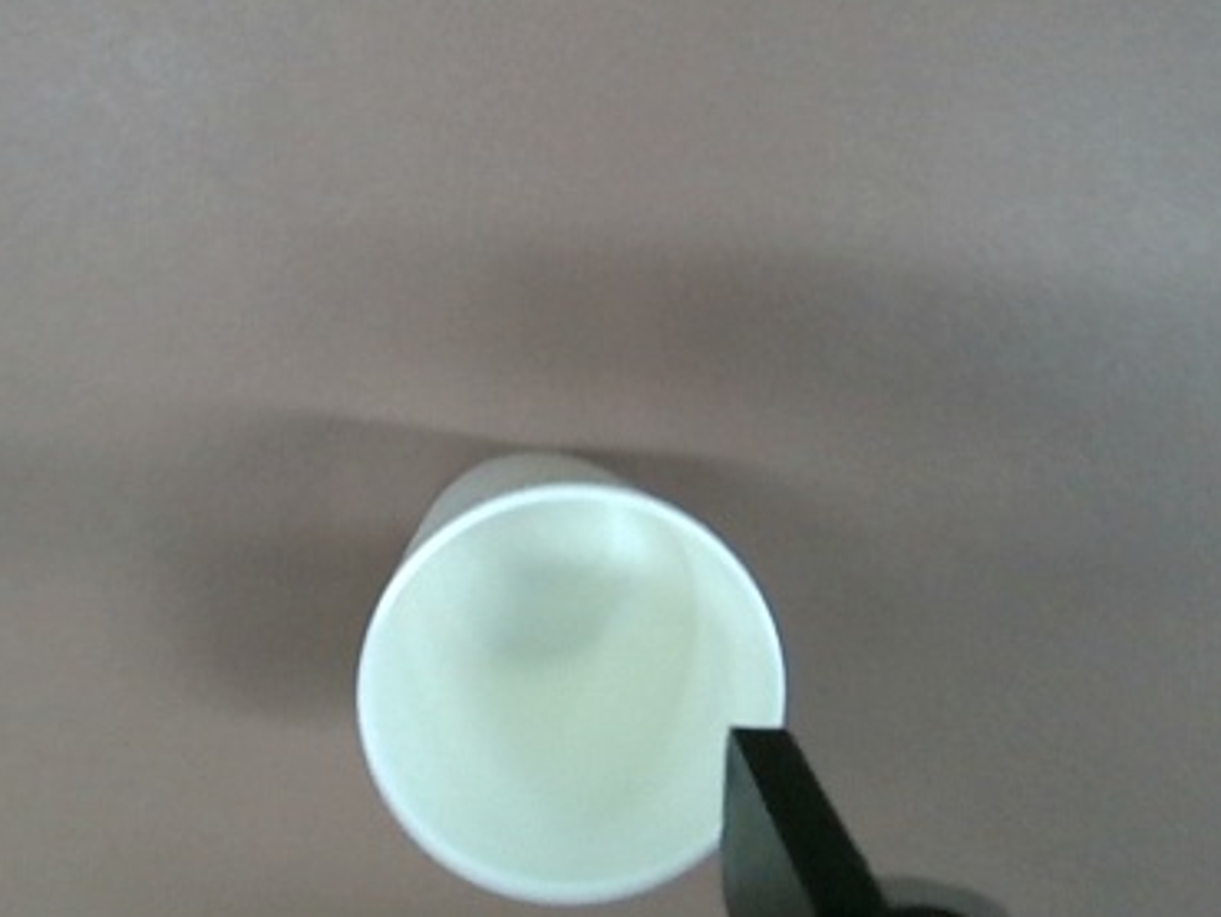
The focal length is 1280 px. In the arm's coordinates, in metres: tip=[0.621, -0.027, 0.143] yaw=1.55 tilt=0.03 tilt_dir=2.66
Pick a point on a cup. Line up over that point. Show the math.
Cup: pixel (569, 648)
Where the gripper would land: (381, 533)
Offset right in the picture ≈ 0.045 m
Offset up in the picture ≈ -0.029 m
Picture right, in the arm's axes = (cos(yaw), sin(yaw)) = (cos(1.55), sin(1.55)) = (0.021, 1.000)
Picture up, in the arm's axes = (-sin(yaw), cos(yaw)) = (-1.000, 0.021)
Move = offset right * picture right + offset up * picture up = 0.045 * (0.021, 1.000) + (-0.029) * (-1.000, 0.021) = (0.030, 0.044) m
New position = tip + move = (0.621, -0.027) + (0.030, 0.044) = (0.651, 0.017) m
Distance to move = sqrt(0.030^2 + 0.044^2) = 0.053 m
Lined up already (within 0.02 m)? 0.053 >= 0.02, so no
